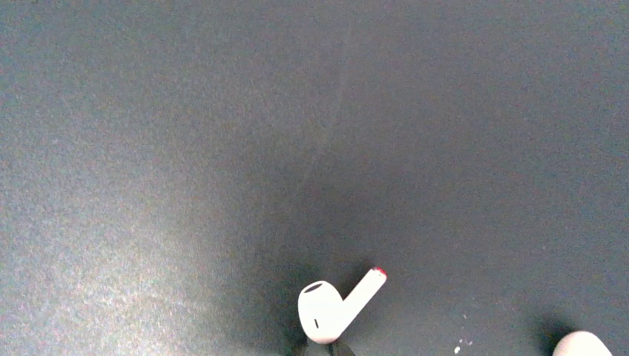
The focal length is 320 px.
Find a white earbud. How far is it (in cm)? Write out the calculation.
Location: (328, 313)
Edge pixels: (319, 281), (357, 313)
Span in pixels = √((357 − 319)² + (313 − 281)²) = 50 px
Real span ≈ 1.7 cm
Depth = focal length × real span ÷ span in pixels = 320 × 1.7 ÷ 50 = 10.9 cm
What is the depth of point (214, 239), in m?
0.106
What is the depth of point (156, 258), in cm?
10.4
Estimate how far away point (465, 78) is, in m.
0.116
